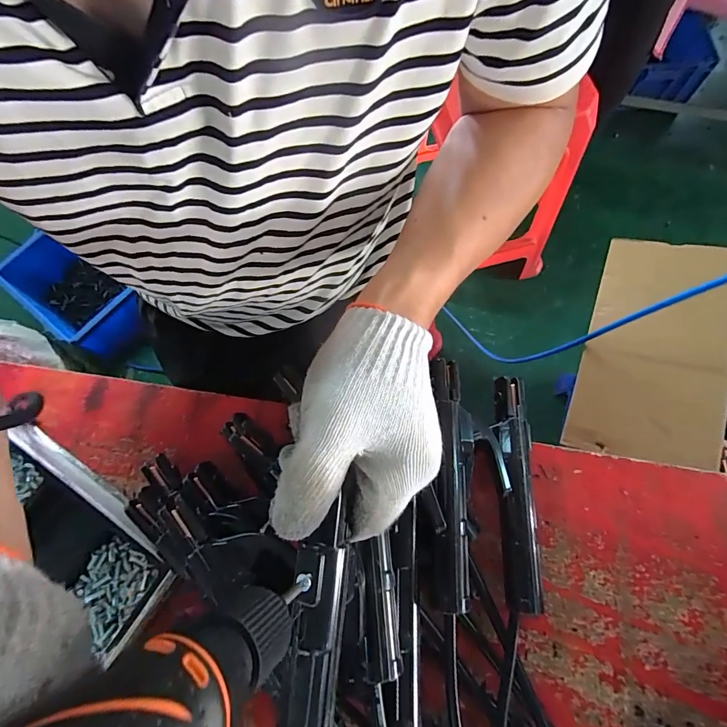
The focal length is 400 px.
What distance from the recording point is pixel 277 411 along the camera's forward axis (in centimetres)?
40.4

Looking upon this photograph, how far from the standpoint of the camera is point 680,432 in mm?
474

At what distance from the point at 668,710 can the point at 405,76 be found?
0.493 m

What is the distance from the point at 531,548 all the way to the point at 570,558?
2.20 inches

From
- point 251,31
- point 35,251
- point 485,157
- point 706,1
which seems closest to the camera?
point 251,31

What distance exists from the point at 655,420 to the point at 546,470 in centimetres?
23.5

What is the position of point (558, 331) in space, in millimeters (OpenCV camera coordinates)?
(580, -93, 1172)

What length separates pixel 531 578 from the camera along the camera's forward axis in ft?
1.033

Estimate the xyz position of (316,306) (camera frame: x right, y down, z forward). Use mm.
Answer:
(-45, -57, 408)

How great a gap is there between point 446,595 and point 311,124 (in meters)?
0.319

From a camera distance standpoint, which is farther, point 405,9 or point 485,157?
point 485,157

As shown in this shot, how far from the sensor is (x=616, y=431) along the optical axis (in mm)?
501

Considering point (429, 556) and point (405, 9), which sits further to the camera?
point (429, 556)

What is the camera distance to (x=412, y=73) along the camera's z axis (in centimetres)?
21.9

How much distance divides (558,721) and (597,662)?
5.4cm

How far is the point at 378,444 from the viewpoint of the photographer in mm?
209

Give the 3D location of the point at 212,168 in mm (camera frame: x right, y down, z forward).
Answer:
(-86, -112, 237)

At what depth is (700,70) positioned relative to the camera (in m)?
1.260

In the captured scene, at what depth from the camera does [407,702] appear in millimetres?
274

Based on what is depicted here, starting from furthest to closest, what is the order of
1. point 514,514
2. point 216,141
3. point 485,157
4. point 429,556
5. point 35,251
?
point 35,251 > point 514,514 > point 429,556 > point 485,157 > point 216,141

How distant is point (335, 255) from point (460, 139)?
0.131 metres

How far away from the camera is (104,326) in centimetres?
120.2

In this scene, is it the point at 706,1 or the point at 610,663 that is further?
the point at 706,1
